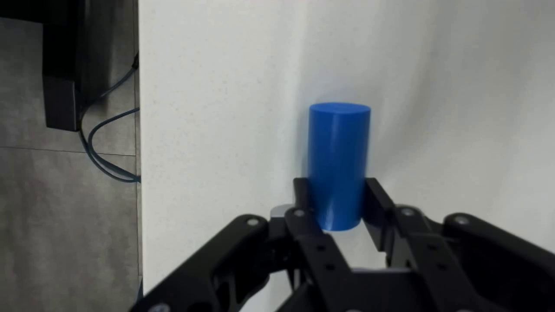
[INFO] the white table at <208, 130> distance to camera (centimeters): 15.8
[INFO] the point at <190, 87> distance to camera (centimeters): 14.9
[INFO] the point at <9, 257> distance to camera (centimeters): 95.4
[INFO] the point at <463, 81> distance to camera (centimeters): 17.1
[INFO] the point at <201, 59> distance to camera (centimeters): 14.6
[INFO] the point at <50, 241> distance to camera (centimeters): 95.7
